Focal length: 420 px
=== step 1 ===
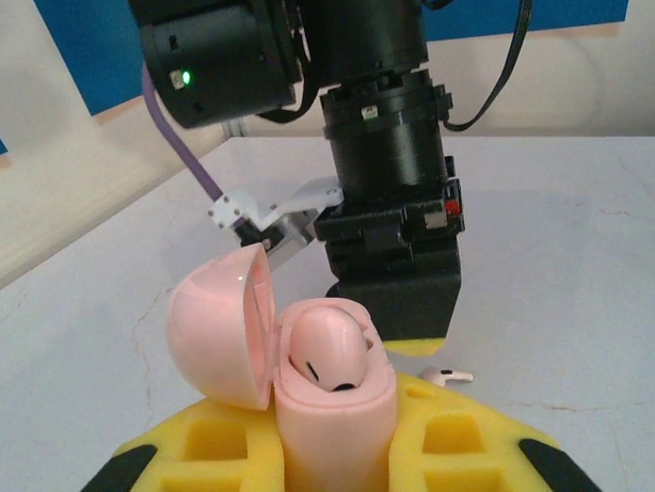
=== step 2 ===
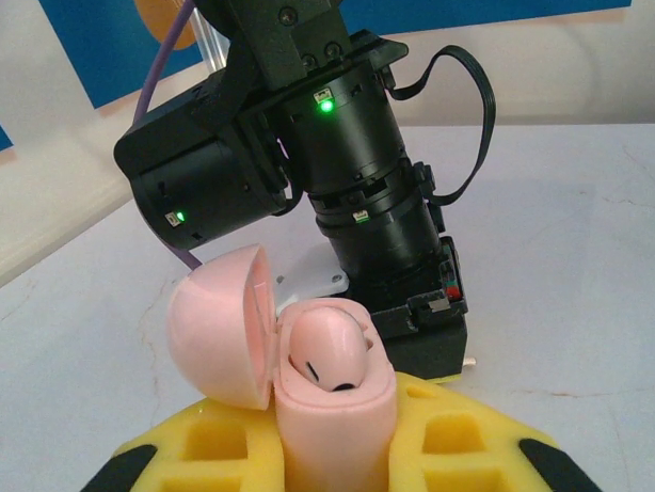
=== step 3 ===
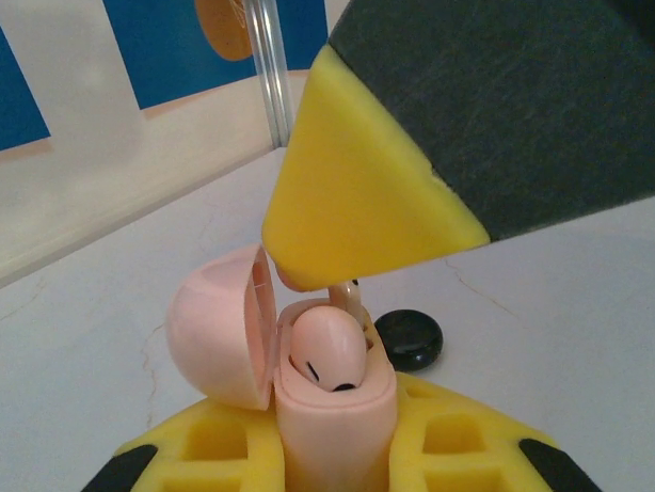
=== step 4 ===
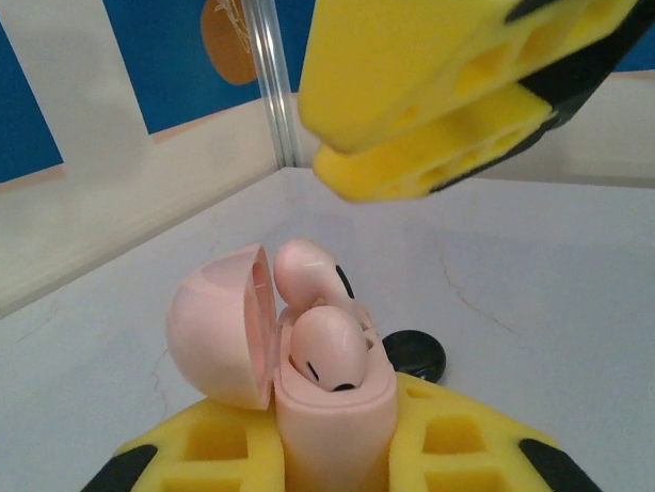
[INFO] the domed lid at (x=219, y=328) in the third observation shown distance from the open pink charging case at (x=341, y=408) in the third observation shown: 21 mm.
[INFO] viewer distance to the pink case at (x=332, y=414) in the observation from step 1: 60 mm.
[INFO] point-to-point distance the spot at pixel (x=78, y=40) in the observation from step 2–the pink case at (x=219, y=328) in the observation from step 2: 680 mm.
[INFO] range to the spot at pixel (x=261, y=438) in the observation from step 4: 68 mm.
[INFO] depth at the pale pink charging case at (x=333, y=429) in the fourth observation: 65 mm.
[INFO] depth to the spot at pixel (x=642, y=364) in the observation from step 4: 272 mm.
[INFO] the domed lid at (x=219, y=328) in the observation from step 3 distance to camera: 62 mm.
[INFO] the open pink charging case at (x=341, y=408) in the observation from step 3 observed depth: 60 mm.
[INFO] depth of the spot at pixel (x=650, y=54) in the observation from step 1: 519 mm.
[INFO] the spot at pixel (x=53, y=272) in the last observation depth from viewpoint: 518 mm.
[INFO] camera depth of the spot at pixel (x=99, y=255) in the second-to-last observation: 487 mm.
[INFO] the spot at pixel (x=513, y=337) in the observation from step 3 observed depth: 289 mm.
